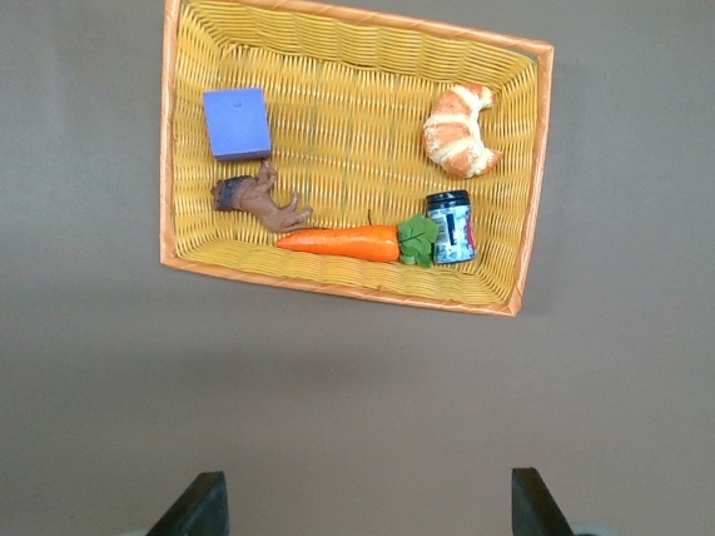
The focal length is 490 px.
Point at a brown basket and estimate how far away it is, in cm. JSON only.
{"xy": [352, 79], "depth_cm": 55.0}
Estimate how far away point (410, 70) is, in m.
0.542
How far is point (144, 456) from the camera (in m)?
0.595
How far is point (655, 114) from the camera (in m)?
0.562
